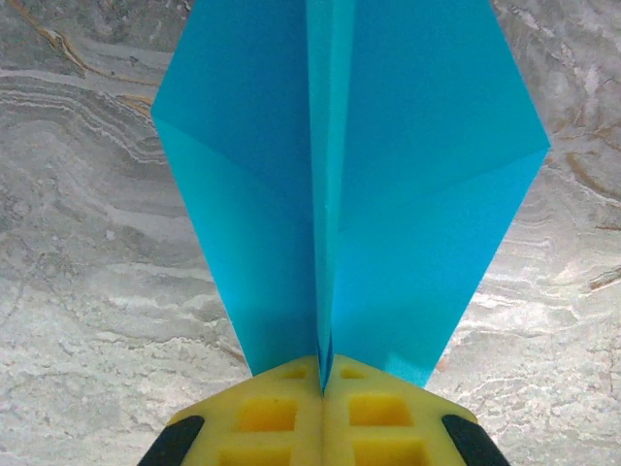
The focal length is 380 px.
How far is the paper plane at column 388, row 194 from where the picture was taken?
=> 6.8 cm, roughly.
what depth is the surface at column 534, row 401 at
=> Close to 14.2 cm.
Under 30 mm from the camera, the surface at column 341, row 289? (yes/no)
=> no
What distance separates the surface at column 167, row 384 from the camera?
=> Around 11.8 cm.
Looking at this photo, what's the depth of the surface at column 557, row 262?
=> It's 13.8 cm away.
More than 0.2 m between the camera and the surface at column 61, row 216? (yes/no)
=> no
